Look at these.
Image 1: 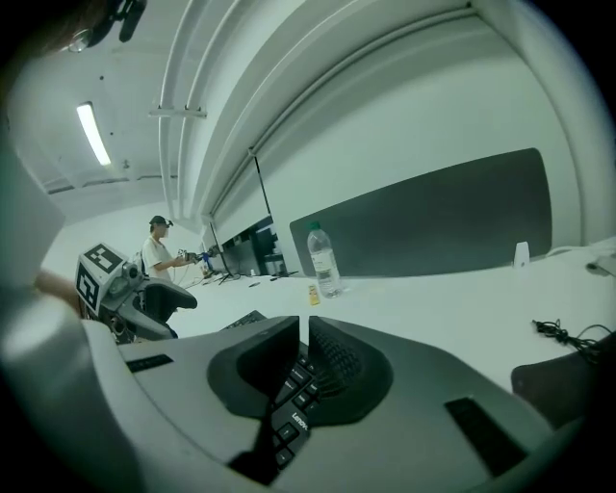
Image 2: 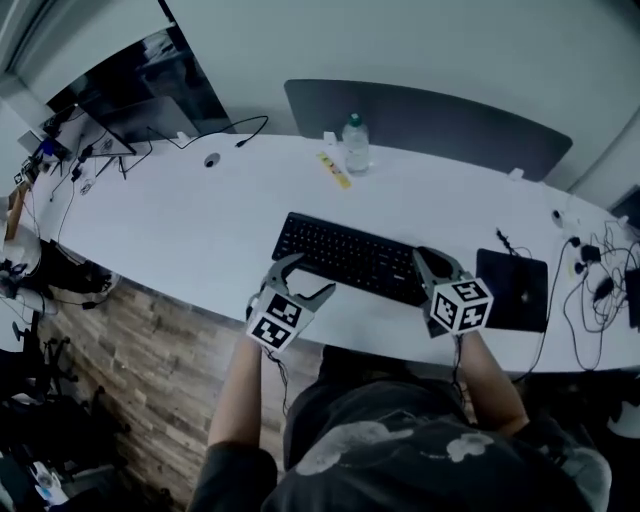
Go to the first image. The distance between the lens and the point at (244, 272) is 105.8 cm.
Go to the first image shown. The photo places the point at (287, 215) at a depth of 103.9 cm.
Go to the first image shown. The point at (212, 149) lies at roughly 117.0 cm from the camera.
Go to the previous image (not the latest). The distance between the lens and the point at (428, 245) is 29.8 cm.
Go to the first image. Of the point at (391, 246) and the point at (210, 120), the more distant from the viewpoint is the point at (210, 120).
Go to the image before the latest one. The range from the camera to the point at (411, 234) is 32.1 cm.
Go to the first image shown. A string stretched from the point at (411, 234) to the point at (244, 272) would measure 107.4 cm.
